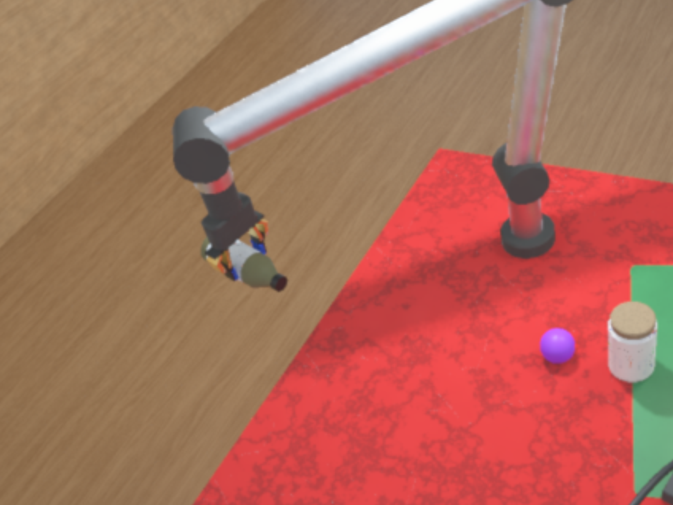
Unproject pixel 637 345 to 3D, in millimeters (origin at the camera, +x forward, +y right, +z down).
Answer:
(1021, 447, 137)

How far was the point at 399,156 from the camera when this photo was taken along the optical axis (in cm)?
294.1

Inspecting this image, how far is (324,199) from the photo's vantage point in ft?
9.44

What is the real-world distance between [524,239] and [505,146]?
0.605ft

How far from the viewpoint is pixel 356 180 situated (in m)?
2.91

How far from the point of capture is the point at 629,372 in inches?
42.20

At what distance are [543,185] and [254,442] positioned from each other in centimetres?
66.7

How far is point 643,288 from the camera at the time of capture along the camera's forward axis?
1215 millimetres

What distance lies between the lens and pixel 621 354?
3.451 ft

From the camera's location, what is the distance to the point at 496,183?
1.52 meters

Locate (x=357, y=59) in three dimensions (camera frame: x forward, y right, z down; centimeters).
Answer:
(104.2, 3.3, -27.3)

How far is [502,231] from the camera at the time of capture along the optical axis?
4.473 feet

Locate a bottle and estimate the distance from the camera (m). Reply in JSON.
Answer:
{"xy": [251, 265], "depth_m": 1.261}

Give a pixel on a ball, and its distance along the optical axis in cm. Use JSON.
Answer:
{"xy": [557, 345], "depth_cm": 112.4}
